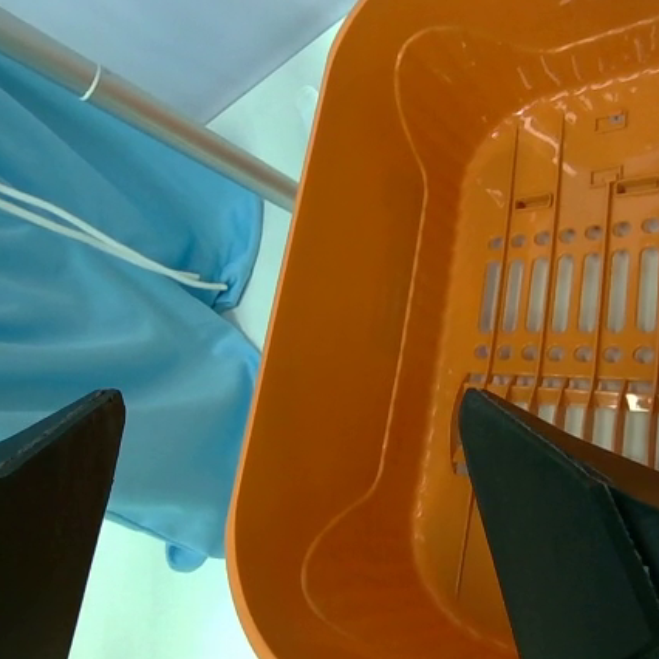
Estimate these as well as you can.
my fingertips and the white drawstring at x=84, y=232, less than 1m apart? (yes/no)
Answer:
Yes.
